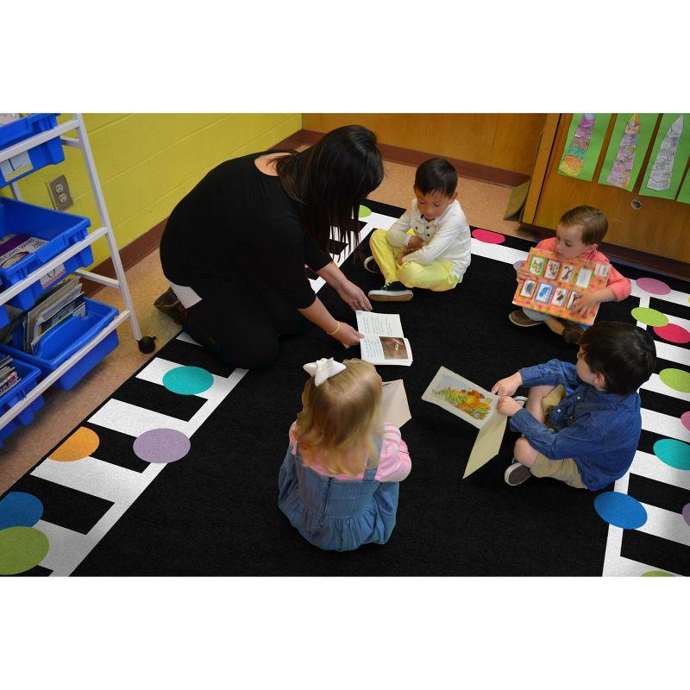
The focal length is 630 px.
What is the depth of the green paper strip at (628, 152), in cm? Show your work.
Endpoints: (638, 113), (616, 187)
Physical size ≈ 35.7 cm
Apparent size = √((638 - 616)² + (187 - 113)²) = 77 px
Distance from the camera = focal length × physical size / apparent size = 630 × 35.7 / 77 = 292.1 cm
